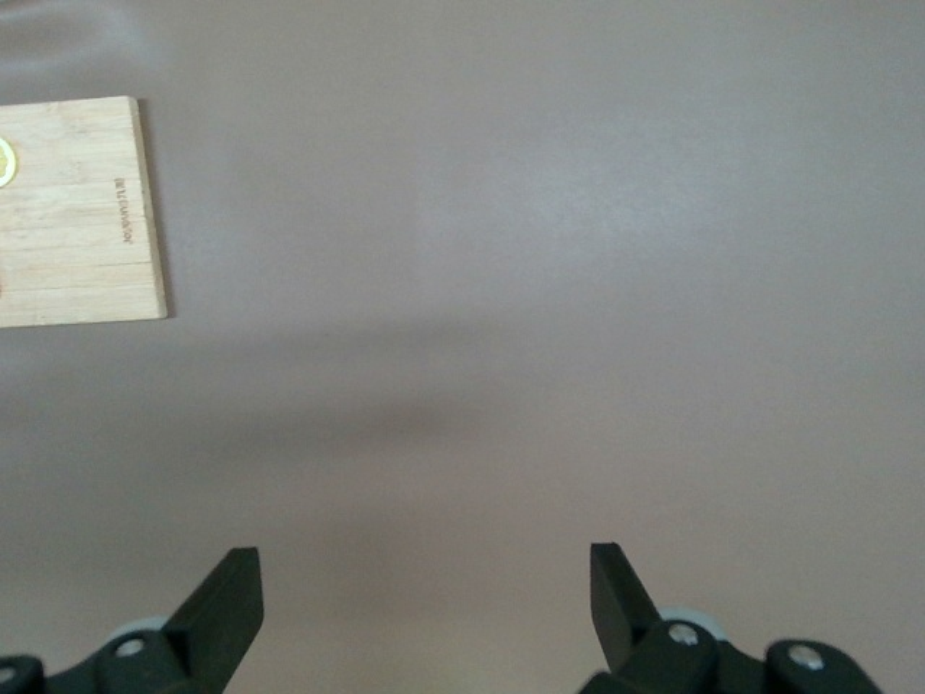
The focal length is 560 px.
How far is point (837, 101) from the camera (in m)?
0.547
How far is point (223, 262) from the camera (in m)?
0.628
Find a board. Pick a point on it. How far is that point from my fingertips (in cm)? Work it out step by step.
Where the fingertips would meet: at (429, 553), depth: about 16.4 cm
Board: at (78, 237), depth: about 62.1 cm
Forward = object depth - fingertip depth = 62.1 - 16.4 = 45.7 cm
Right of the fingertips: about -42.3 cm
Down from the fingertips: about -18.5 cm
Total distance = sqrt(forward^2 + right^2 + down^2) = sqrt(45.7^2 + (-42.3)^2 + (-18.5)^2) = 65.0 cm
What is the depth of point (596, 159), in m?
0.576
